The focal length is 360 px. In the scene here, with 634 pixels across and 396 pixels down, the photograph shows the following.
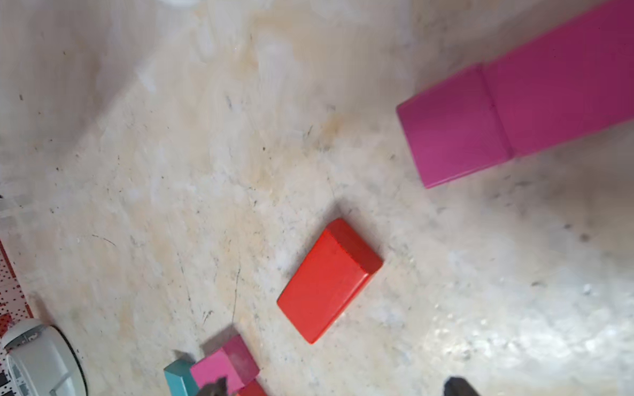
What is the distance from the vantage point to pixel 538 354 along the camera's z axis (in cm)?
13.4

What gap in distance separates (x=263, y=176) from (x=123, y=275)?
8.77 inches

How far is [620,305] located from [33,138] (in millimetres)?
507

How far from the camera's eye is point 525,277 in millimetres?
130

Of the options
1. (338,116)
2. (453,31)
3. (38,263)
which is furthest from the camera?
(38,263)

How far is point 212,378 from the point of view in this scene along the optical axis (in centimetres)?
25.8

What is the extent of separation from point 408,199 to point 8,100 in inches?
19.00

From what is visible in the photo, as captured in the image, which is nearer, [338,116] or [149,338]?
[338,116]

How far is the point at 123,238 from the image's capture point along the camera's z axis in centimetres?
32.5

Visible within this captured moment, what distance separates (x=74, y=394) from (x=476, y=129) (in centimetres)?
61.3

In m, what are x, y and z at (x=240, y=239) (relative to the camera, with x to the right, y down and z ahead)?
(-0.047, 0.024, 0.226)

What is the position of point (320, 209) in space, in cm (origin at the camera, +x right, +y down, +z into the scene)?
(0.2, 0.6, 18.2)

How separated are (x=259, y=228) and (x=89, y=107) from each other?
200mm

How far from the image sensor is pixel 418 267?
6.16 inches

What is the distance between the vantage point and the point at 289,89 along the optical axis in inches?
6.94

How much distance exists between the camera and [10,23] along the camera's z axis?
0.366 m

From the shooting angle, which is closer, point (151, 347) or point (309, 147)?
point (309, 147)

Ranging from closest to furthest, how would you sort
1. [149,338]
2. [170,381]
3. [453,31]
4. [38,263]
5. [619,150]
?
[619,150] → [453,31] → [170,381] → [149,338] → [38,263]

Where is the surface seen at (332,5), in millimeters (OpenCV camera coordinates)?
(7, -75, 153)

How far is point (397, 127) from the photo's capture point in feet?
0.483

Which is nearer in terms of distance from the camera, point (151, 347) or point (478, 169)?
point (478, 169)

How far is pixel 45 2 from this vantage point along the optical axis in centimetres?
31.0

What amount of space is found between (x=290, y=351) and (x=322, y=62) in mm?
159
